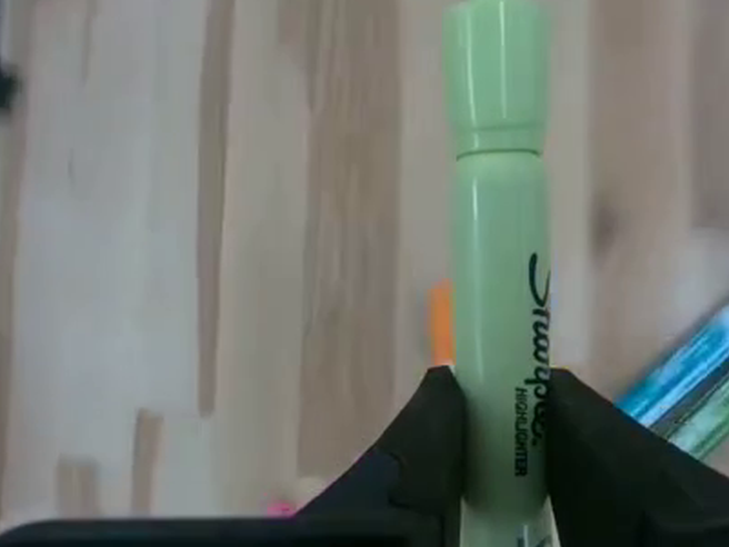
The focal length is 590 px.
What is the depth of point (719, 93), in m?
0.26
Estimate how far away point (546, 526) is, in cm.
9.5
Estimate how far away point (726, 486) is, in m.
0.06
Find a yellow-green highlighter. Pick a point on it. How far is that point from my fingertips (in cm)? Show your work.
Where the fingertips would meet: at (500, 387), depth ~ 10.9 cm
Yellow-green highlighter: at (497, 24), depth ~ 9.1 cm
Forward = object depth - fingertip depth = 9.1 - 10.9 = -1.8 cm
Right of the fingertips ~ -0.2 cm
Down from the fingertips ~ -5.9 cm
Total distance = sqrt(forward**2 + right**2 + down**2) = sqrt((-1.8)**2 + (-0.2)**2 + (-5.9)**2) = 6.2 cm
